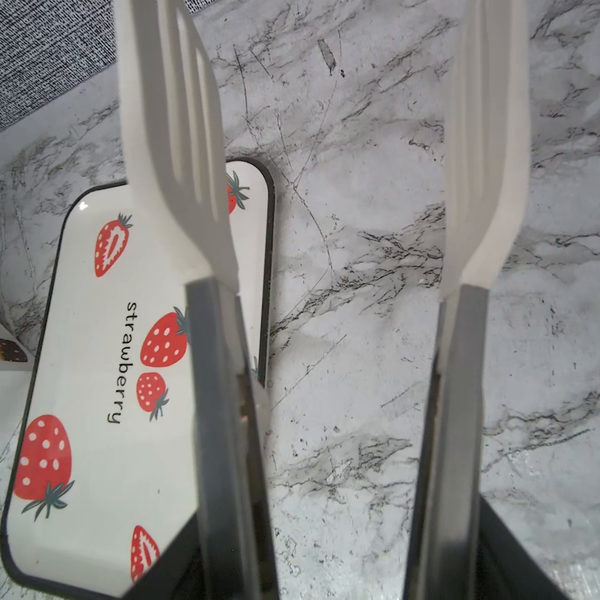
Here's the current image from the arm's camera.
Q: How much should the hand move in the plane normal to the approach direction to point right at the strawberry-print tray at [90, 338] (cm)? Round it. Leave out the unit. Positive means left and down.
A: 28, 11
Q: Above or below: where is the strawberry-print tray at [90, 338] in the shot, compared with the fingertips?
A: above
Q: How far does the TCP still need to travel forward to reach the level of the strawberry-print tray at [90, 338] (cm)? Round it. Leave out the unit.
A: 23
